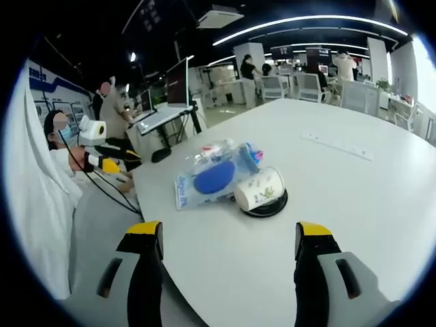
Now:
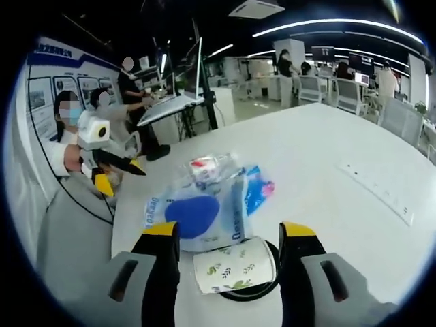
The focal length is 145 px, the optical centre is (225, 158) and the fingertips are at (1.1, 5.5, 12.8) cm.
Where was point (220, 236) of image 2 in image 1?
[242, 178]
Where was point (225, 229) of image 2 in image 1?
[243, 173]
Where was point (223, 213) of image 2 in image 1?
[238, 166]
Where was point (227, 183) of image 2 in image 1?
[234, 151]
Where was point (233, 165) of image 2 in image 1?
[232, 145]
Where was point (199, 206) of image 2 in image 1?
[220, 169]
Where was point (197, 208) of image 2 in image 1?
[220, 171]
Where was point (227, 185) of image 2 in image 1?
[235, 152]
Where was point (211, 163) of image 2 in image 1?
[216, 146]
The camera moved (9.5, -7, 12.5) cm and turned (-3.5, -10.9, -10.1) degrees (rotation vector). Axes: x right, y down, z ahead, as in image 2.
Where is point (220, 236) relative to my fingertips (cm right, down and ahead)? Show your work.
In image 1: (242, 178)
Lens distortion: too large to triangulate
Estimated depth ≈ 17.3 cm
Right of the camera ≈ -0.7 cm
Down from the camera ≈ 10.4 cm
From the fingertips = (right, down, depth) − fingertips = (-0.7, 10.4, 17.3) − (1.1, 5.5, 12.8) = (-1.8, 4.9, 4.5) cm
Between the fingers? no
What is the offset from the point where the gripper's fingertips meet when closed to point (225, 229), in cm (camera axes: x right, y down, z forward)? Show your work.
In image 1: (243, 173)
Lens distortion: too large to triangulate
Estimated depth ≈ 17.9 cm
Right of the camera ≈ 0.0 cm
Down from the camera ≈ 9.5 cm
From the fingertips = (right, down, depth) − fingertips = (0.0, 9.5, 17.9) − (1.1, 5.5, 12.8) = (-1.1, 4.0, 5.1) cm
Between the fingers? no
